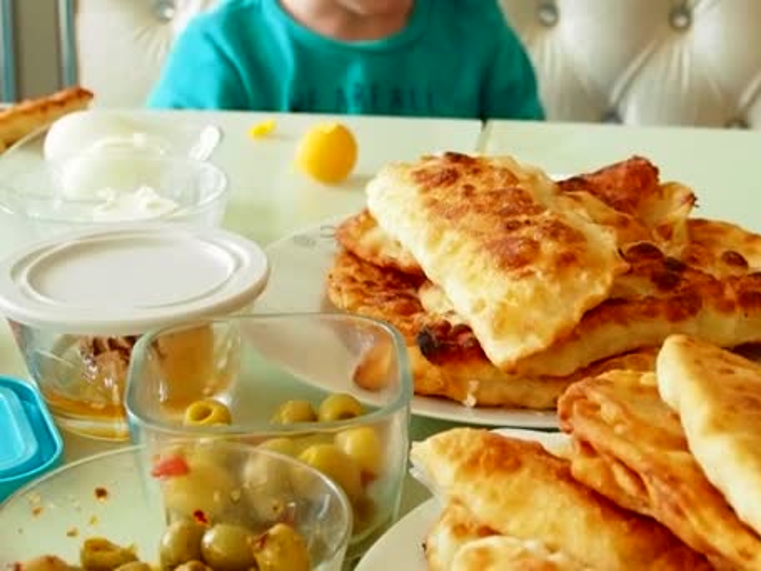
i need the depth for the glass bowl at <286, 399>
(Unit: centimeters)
approximately 81.8 centimeters
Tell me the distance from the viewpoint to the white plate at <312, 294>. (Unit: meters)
approximately 0.890 meters
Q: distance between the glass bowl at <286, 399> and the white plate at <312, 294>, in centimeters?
approximately 8.3 centimeters
